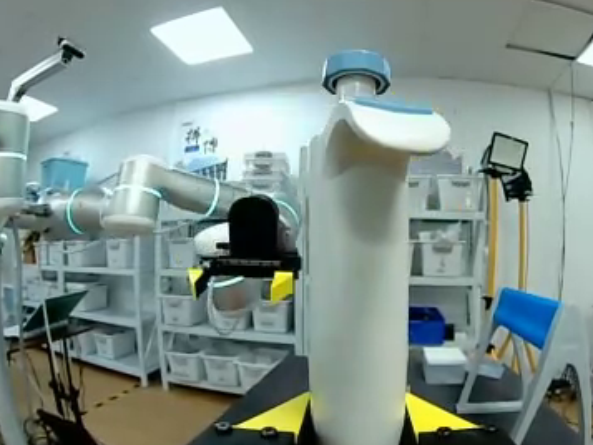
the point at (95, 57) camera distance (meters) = 2.36
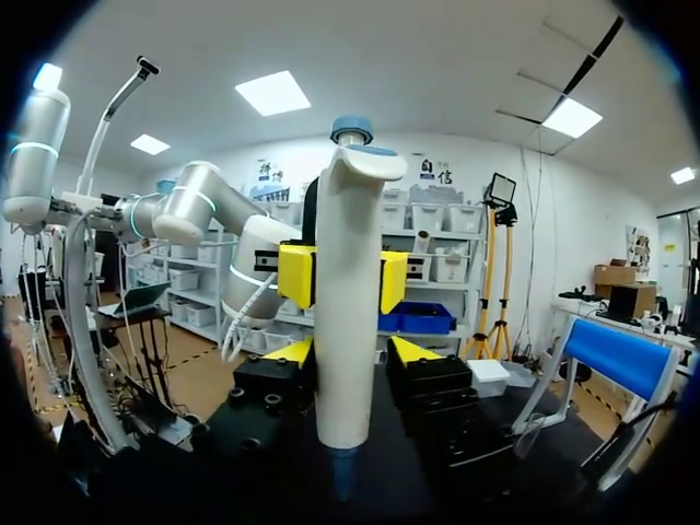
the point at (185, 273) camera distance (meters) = 2.44
